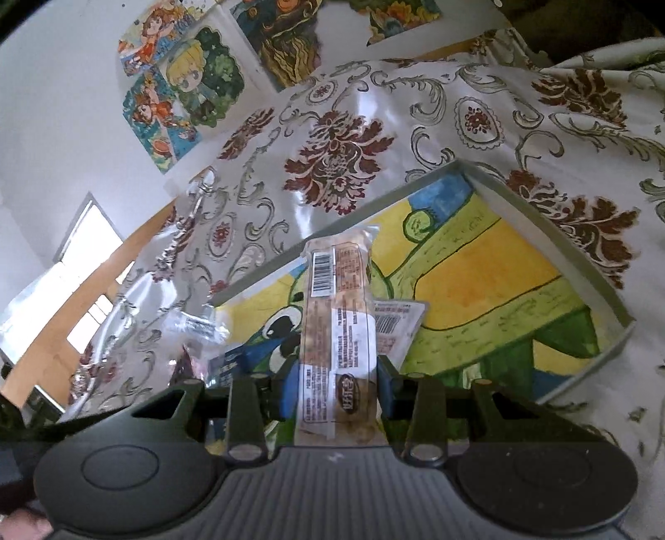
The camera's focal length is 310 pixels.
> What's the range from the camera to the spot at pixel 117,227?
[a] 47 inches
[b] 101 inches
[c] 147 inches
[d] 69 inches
a
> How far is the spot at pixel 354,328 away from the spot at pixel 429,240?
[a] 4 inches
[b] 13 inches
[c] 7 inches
c
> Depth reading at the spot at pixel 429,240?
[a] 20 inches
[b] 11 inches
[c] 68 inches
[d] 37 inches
b
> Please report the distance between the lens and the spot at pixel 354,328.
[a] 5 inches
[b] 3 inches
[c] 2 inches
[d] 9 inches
a
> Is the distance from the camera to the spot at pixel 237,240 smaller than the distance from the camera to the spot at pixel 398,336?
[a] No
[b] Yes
a
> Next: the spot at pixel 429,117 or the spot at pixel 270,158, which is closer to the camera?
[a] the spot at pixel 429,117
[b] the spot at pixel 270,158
a
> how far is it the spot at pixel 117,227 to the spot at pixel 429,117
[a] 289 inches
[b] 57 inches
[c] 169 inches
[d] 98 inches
b
